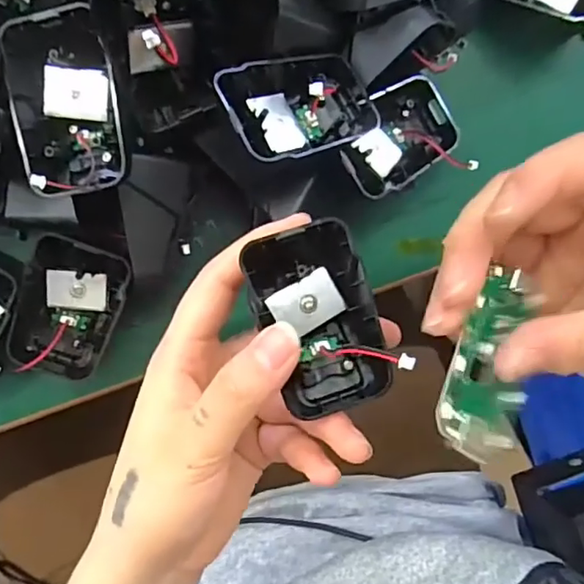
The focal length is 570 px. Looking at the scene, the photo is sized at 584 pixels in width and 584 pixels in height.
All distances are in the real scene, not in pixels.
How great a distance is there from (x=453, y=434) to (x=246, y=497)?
11.7 cm

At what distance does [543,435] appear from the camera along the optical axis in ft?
2.369

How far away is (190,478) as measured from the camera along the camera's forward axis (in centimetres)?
20.6

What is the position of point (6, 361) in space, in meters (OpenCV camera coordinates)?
(-0.135, 0.033, 0.270)

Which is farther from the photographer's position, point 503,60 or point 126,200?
point 503,60

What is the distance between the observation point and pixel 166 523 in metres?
0.208

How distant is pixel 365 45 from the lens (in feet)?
0.855

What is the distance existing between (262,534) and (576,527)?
19.8 centimetres

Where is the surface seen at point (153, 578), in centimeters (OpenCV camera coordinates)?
(-5.4, 11.1, 22.2)

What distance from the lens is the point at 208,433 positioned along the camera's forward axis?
0.663ft

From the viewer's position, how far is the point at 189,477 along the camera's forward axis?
206 mm

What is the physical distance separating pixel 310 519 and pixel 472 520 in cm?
11.9

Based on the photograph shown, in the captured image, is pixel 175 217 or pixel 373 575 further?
pixel 373 575

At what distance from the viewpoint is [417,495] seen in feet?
1.317

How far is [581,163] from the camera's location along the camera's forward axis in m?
0.163

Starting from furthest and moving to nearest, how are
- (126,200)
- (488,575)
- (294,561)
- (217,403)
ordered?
(294,561) → (488,575) → (126,200) → (217,403)

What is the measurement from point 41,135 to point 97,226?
0.044 meters

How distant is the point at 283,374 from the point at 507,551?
0.181 meters

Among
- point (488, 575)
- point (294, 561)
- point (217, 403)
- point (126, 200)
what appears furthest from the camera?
point (294, 561)

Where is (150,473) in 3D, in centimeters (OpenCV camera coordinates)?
(-5.2, 6.6, 20.9)

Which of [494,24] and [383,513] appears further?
[383,513]

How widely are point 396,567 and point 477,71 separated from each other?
279 mm

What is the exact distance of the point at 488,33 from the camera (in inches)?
12.50
